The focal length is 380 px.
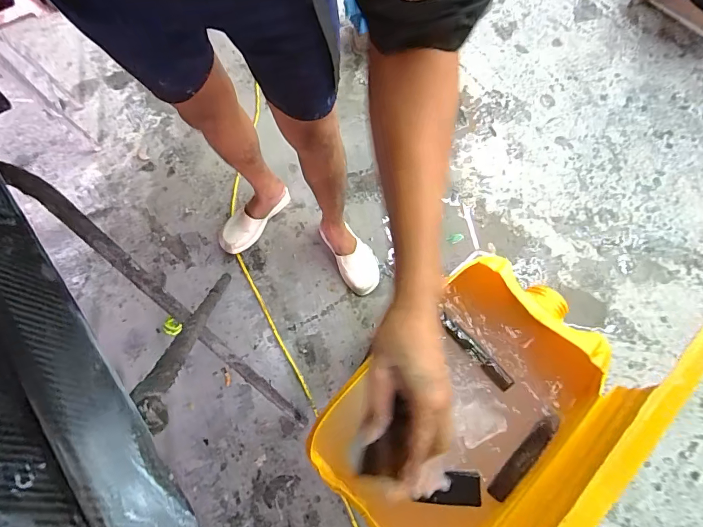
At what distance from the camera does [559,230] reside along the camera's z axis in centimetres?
112.2

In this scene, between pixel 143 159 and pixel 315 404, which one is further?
pixel 143 159

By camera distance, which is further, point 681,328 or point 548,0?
point 548,0

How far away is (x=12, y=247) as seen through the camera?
269 mm

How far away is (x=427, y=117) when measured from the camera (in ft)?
1.040

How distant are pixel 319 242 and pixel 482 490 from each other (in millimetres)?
810

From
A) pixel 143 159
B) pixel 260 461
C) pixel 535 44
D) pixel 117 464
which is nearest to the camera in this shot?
pixel 117 464

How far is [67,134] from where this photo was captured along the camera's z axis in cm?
130.5

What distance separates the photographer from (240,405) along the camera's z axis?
1.012m

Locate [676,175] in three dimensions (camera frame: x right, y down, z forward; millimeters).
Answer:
(1004, -271, 1165)

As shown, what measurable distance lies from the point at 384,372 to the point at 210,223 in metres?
1.008

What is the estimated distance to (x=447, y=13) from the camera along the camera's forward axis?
0.282 meters

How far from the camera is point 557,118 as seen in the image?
125.4 cm

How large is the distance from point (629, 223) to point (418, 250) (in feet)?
3.658

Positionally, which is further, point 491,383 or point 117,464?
point 491,383

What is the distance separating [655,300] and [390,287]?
726mm

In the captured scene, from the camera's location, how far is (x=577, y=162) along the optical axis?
119.9cm

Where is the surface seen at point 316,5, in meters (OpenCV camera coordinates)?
(-0.044, -0.320, 0.468)

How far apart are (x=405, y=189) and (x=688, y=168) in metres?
1.334

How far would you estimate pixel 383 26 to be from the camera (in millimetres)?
300

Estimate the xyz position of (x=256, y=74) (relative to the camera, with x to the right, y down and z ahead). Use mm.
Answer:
(-148, -294, 587)

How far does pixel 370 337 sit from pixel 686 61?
149.1cm

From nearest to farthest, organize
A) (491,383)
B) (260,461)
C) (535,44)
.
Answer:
(491,383) < (260,461) < (535,44)
